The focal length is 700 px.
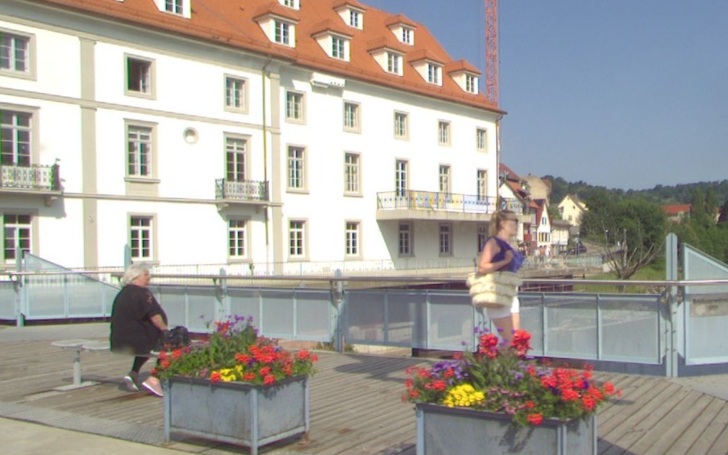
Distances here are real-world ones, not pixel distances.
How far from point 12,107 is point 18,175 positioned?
2397 mm

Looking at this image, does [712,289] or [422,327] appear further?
[422,327]

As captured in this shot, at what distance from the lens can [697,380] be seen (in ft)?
22.2

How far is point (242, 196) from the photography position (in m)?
34.1

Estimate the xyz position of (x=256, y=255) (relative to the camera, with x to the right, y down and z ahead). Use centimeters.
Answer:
(-496, 130, 3442)

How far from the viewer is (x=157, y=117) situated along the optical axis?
103 feet

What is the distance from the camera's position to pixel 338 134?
126ft

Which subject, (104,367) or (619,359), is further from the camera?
(104,367)

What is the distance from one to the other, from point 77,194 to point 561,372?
25.5 m

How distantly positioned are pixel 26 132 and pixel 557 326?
3021cm

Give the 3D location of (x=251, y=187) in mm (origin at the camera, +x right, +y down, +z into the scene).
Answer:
(-5151, -1779, 34378)

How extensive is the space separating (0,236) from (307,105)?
1538 centimetres

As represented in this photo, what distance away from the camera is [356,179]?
130 feet

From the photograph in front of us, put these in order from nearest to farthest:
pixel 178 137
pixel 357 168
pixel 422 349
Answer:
pixel 422 349
pixel 178 137
pixel 357 168

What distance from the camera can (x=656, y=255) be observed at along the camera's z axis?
73.4 m

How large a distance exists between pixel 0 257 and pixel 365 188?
1810 cm

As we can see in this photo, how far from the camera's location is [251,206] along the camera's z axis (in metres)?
34.3

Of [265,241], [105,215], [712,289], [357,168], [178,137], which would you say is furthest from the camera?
[357,168]

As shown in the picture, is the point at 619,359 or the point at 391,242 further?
the point at 391,242

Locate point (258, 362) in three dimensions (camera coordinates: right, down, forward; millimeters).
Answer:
(-725, 917, 5078)

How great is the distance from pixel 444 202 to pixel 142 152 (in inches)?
720

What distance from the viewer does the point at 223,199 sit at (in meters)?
32.9

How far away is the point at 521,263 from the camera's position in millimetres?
6510
